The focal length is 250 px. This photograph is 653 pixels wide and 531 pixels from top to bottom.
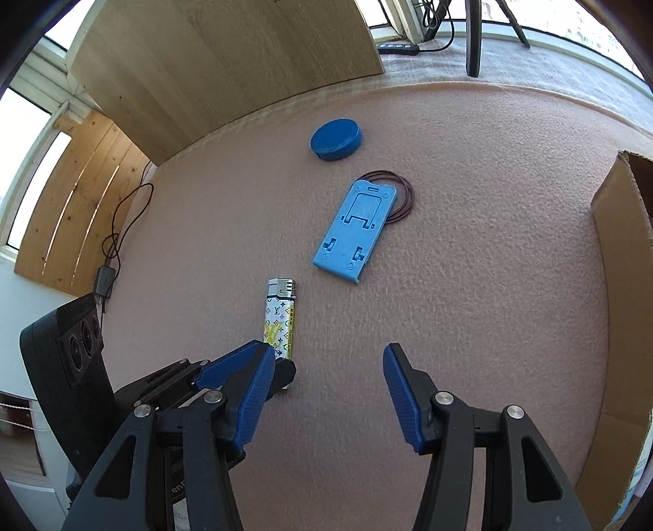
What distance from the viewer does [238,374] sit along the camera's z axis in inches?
3.59

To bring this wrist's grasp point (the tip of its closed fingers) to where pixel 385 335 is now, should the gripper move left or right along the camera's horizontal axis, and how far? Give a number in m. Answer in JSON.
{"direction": "right", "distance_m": 0.035}

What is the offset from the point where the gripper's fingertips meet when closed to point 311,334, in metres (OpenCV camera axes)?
(-0.012, -0.001, 0.046)

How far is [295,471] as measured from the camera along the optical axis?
14.9cm

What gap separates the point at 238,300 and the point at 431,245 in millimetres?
163

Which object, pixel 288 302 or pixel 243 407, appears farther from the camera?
pixel 288 302

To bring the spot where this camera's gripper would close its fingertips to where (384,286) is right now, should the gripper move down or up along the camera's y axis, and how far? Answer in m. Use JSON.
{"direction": "up", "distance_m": 0.035}

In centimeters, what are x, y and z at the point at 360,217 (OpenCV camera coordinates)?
(2.4, -4.7, 17.5)

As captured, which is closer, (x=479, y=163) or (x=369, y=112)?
(x=479, y=163)

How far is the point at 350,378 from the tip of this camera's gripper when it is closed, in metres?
0.04

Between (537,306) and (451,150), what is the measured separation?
0.14m

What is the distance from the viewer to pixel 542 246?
0.395 ft

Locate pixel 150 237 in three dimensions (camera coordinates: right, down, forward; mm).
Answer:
(-300, -78, 347)

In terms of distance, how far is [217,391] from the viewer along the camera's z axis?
76 millimetres

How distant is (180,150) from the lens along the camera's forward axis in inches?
16.16

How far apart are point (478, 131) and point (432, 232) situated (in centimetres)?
11.3

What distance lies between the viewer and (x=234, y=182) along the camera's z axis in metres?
0.27

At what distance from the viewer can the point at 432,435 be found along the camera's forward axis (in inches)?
2.46

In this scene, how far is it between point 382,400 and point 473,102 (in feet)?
0.89

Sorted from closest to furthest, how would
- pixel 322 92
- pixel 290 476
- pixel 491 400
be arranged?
pixel 491 400, pixel 290 476, pixel 322 92

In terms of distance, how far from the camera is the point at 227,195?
26.9cm

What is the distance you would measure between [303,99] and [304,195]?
178 millimetres

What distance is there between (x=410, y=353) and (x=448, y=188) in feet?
0.39

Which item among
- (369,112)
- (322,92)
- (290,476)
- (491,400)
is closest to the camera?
(491,400)

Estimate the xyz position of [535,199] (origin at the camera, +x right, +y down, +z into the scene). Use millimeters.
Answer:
(149, -61, 128)

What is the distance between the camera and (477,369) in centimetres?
12.3

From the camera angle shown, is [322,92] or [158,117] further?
[158,117]
